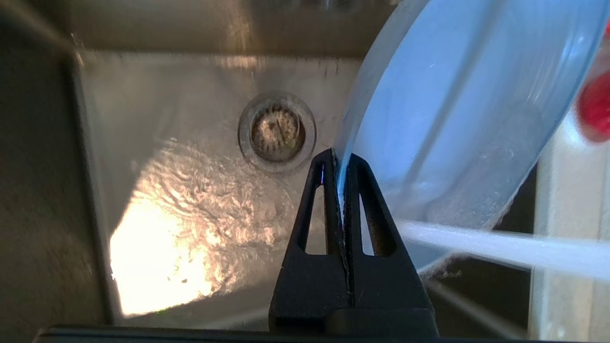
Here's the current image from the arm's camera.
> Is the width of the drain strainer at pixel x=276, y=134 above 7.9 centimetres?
yes
